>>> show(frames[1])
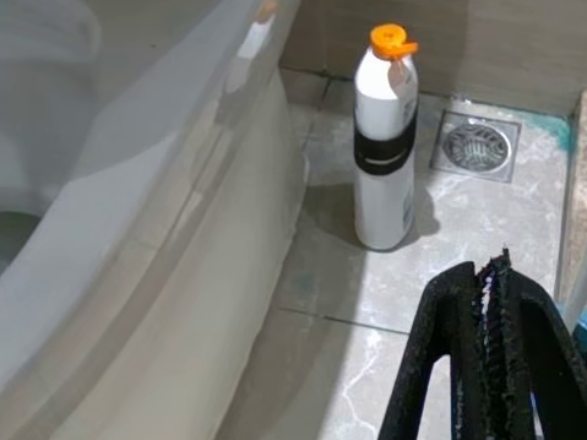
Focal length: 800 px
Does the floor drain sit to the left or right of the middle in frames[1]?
right

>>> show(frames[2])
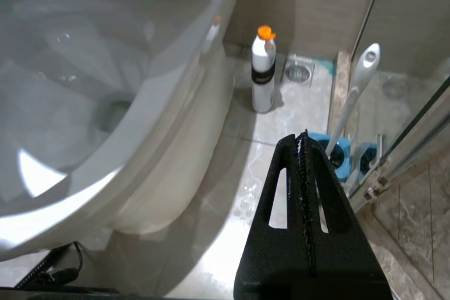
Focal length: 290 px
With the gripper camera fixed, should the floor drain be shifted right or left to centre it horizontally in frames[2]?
left

